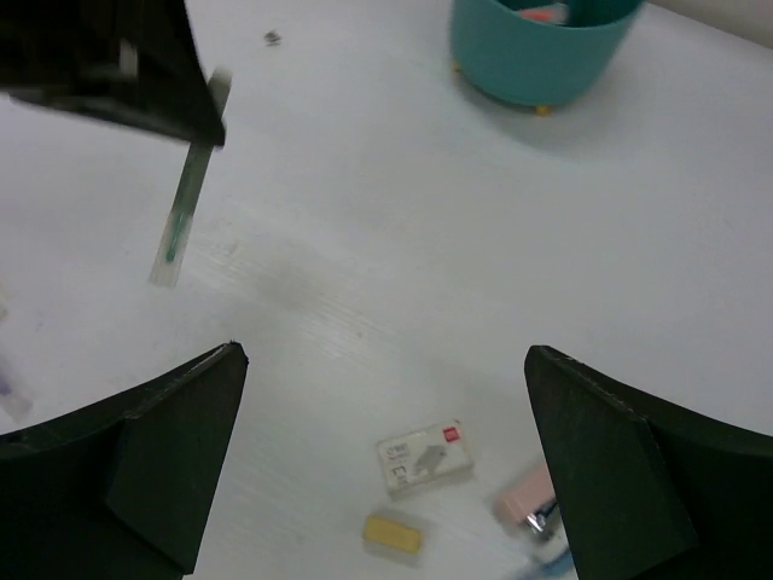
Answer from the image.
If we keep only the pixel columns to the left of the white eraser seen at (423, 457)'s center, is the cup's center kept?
no

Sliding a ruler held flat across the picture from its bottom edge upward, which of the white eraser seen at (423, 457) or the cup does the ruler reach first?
the white eraser

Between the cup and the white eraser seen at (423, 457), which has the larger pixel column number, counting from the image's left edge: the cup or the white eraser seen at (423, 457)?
the cup

